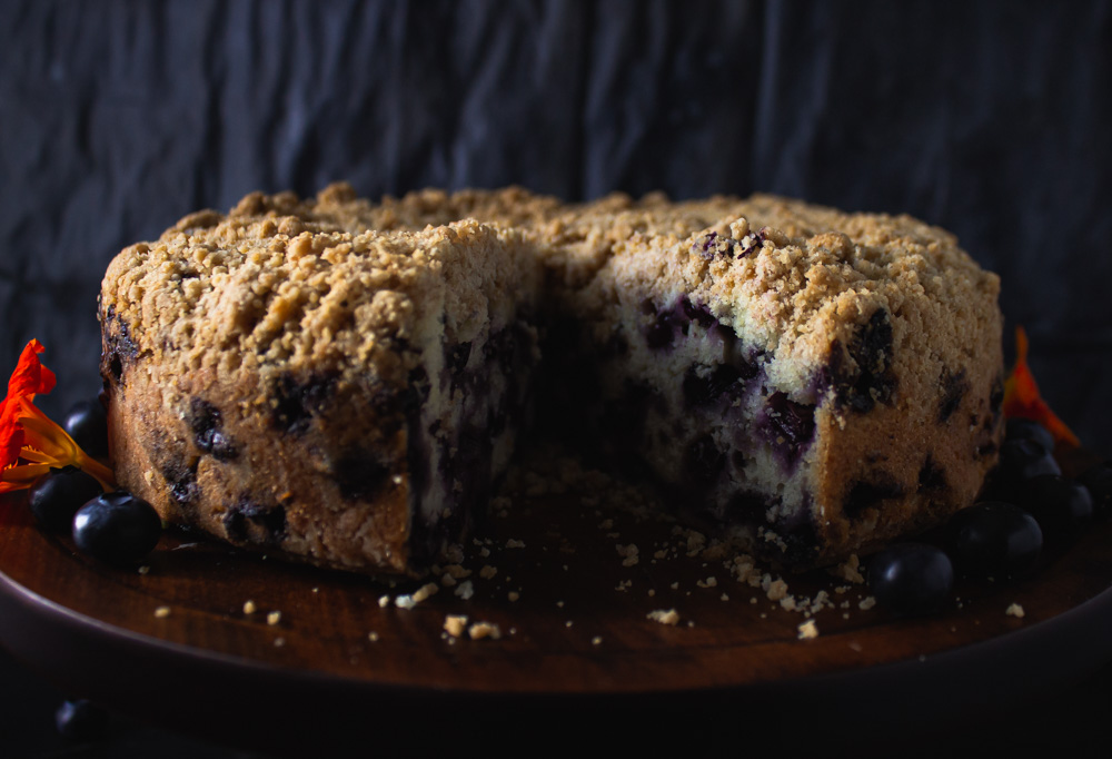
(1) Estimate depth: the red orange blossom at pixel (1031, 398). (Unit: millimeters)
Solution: 353 millimeters
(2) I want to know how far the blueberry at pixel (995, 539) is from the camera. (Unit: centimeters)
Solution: 27.3 centimeters
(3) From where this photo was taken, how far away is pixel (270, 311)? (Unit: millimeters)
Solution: 263 millimeters
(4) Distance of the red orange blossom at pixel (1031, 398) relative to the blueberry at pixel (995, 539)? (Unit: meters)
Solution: 0.091 meters
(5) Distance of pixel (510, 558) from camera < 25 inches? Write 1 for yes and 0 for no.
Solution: 1
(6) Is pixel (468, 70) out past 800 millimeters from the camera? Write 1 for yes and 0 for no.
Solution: 0
